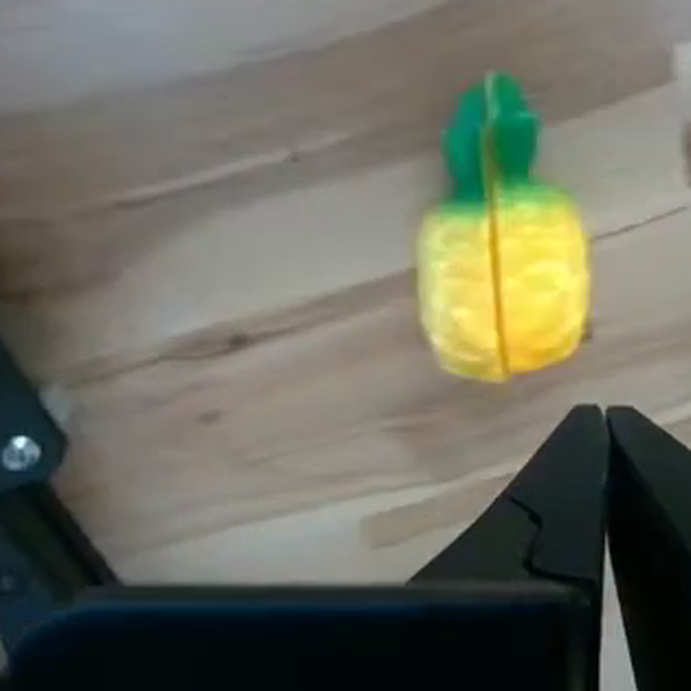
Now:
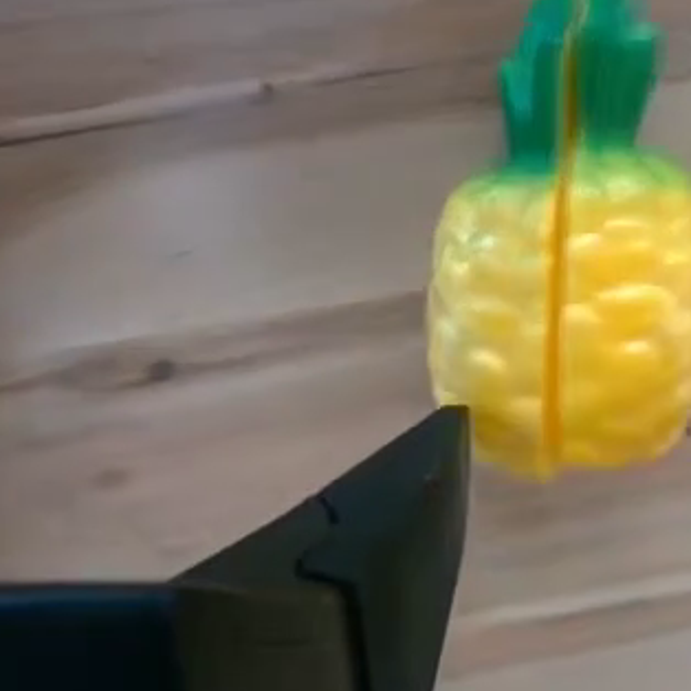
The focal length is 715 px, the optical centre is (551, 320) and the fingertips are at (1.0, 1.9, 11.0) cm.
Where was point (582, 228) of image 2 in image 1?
[506, 234]
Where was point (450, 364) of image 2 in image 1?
[438, 320]
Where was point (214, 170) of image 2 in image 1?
[266, 210]
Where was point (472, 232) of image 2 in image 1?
[442, 243]
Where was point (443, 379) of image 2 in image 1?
[435, 330]
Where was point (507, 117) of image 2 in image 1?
[449, 164]
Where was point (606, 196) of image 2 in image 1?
[518, 215]
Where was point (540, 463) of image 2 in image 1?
[498, 370]
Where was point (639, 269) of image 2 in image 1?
[543, 253]
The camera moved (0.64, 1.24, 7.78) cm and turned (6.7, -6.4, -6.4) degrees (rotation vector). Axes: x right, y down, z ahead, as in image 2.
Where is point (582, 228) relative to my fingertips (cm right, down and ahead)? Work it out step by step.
Same point in image 1: (506, 234)
Lens distortion: small
With the camera's turn undone = (506, 234) rotated by (-6.7, 6.4, 6.4) degrees = (591, 318)
Parallax in y = 318 − 228 = 90 px
Pixels from centre = 318 − 320 = -2 px
Depth = (focal length × move down − pixels from centre × move ahead) / parallax = (715 × 1.24 − (-2) × 7.78) / 90 = (886.6 − (-15.56)) / 90 = 902.16 / 90 = 10.0 cm
Right of the camera = (x − centre x) × depth / focal length = (582 − 551) × 10.0 / 715 = 0.4 cm
Down from the camera = (y − centre y) × depth / focal length = (228 − 320) × 10.0 / 715 = -1.3 cm
From the fingertips = (right, down, depth) − fingertips = (0.4, -1.3, 10.0) − (1.0, 1.9, 11.0) = (-0.6, -3.2, -1.0) cm
Between the fingers? no
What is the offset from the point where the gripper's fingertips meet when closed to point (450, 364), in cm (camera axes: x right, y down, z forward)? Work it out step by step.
Same point in image 1: (438, 320)
Lens distortion: small
With the camera's turn undone = (438, 320) rotated by (-6.7, 6.4, 6.4) degrees = (514, 395)
Parallax in x = 514 − 450 = 64 px
Pixels from centre = 514 − 551 = -37 px
Depth = (focal length × move right − pixels from centre × move ahead) / parallax = (715 × 0.64 − (-37) × 7.78) / 64 = (457.6 − (-287.86)) / 64 = 745.46 / 64 = 11.6 cm
Right of the camera = (x − centre x) × depth / focal length = (450 − 551) × 11.6 / 715 = -1.6 cm
Down from the camera = (y − centre y) × depth / focal length = (364 − 320) × 11.6 / 715 = 0.7 cm
From the fingertips = (right, down, depth) − fingertips = (-1.6, 0.7, 11.6) − (1.0, 1.9, 11.0) = (-2.6, -1.2, 0.6) cm
Between the fingers? maybe
